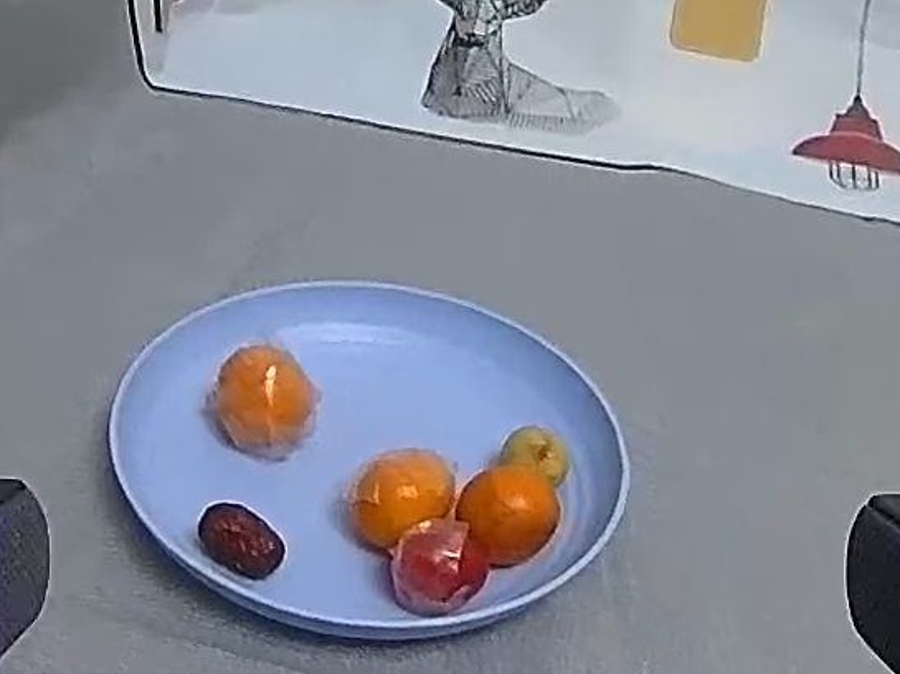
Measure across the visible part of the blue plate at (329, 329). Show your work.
Physical span ≈ 19.8 cm
Edges: (106, 429), (627, 494)
Span in the image = sqrt((627 - 106)^2 + (494 - 429)^2) = 525 px
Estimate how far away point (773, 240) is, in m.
0.67
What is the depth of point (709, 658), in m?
0.41
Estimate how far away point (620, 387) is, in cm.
54.2
